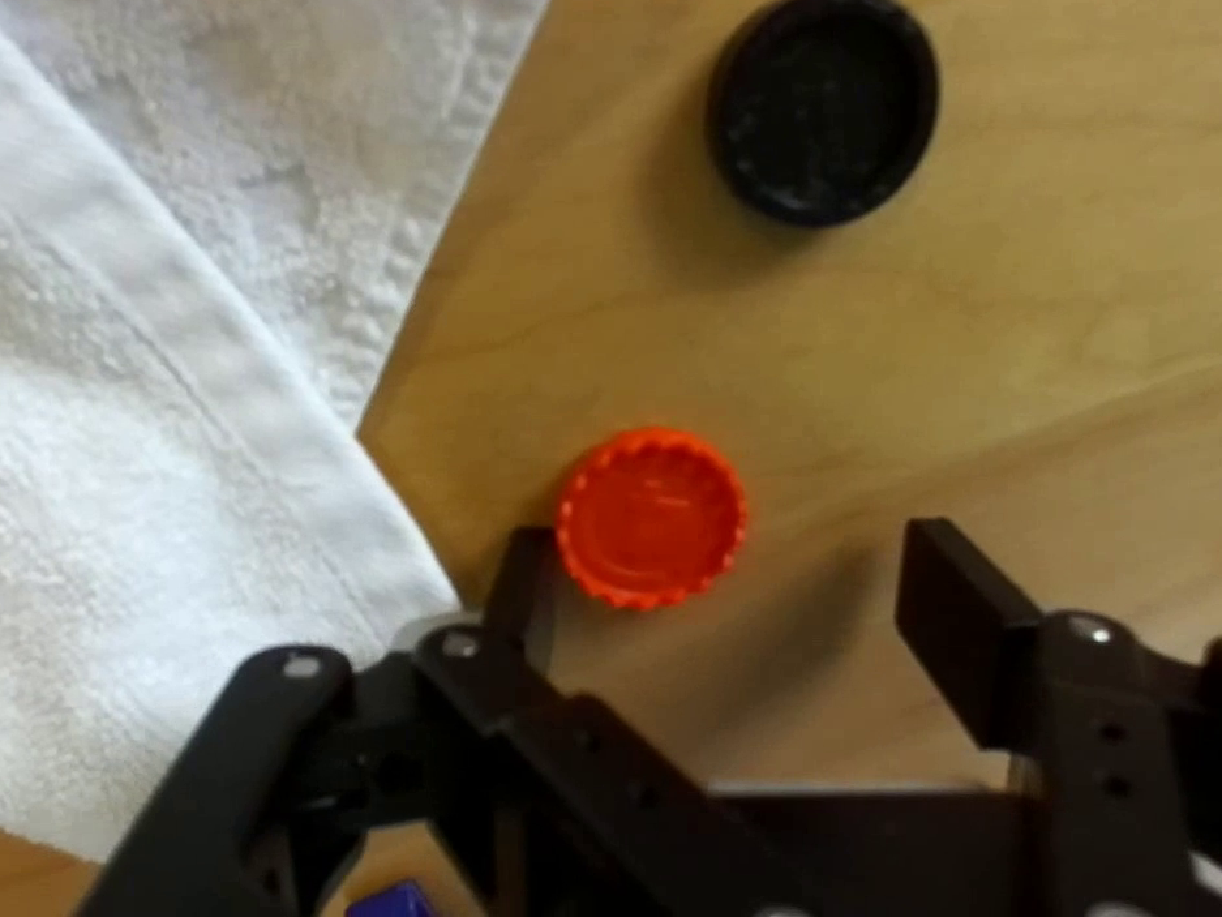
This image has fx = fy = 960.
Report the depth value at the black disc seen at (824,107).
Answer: 13.0 cm
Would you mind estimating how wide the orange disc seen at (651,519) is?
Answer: 3.1 cm
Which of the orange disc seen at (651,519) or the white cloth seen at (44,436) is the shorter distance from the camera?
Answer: The white cloth
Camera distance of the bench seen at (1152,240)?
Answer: 15.0 cm
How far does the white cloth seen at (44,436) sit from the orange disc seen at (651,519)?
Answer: 8.9 cm
